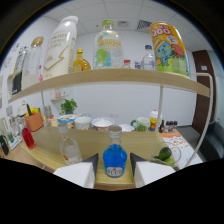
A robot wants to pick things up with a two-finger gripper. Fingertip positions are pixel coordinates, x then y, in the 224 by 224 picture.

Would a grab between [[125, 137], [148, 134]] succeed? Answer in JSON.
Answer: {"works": false, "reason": "misses"}

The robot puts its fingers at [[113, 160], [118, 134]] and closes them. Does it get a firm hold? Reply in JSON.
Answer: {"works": true}

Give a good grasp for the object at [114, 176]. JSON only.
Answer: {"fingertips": [[99, 150], [131, 147]]}

